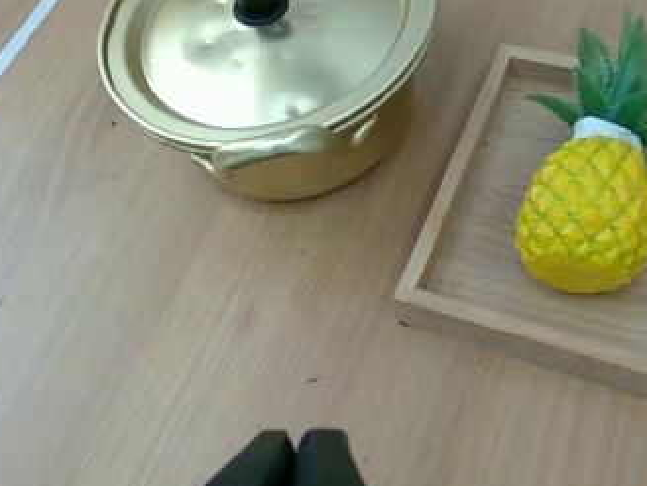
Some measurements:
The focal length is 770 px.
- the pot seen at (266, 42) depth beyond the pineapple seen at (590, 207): 70 mm.
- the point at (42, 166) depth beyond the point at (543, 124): 72 mm.
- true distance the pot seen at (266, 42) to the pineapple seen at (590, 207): 171 mm.
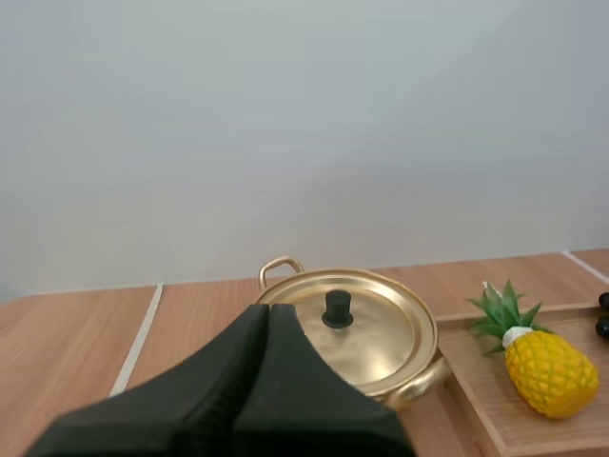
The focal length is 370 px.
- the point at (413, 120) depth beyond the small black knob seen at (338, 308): 149 mm.
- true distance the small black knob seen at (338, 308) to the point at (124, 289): 351 mm.
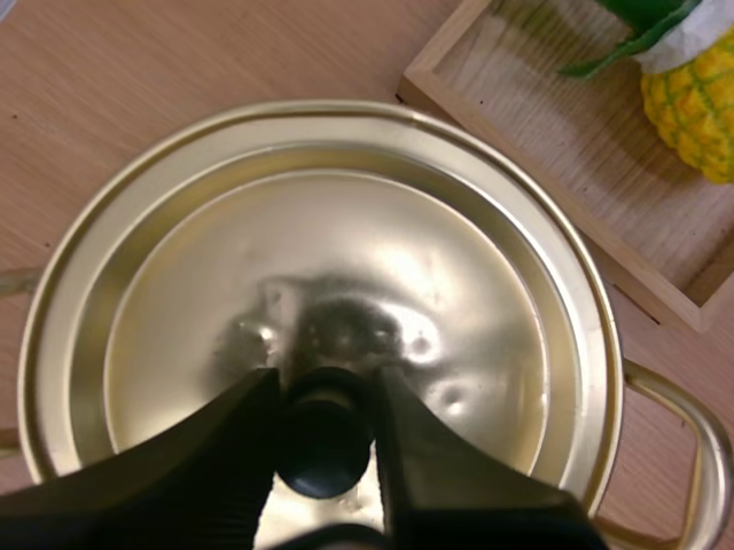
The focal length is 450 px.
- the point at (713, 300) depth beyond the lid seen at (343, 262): 53 mm.
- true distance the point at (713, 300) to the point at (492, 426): 120 mm.
